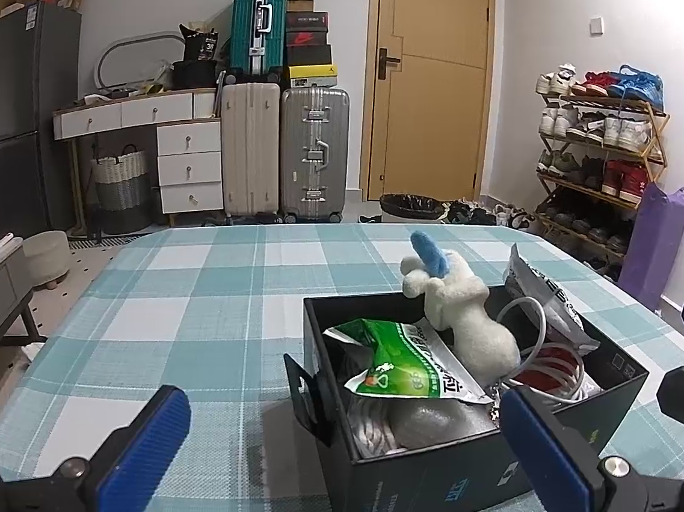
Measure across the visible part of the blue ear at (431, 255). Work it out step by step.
Actual span ≈ 3.1 cm
Edges: (416, 230), (443, 276)
Span in the image = √((443 − 416)² + (276 − 230)²) = 53 px
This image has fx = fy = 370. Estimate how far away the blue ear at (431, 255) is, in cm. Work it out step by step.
Distance from the camera = focal length × actual span ÷ span in the image = 370 × 3.1 ÷ 53 = 21.6 cm
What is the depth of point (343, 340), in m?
0.190
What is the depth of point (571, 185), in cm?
146.6
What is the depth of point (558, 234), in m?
1.712
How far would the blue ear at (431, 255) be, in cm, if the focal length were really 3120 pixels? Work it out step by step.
Distance from the camera = focal length × actual span ÷ span in the image = 3120 × 3.1 ÷ 53 = 182.5 cm
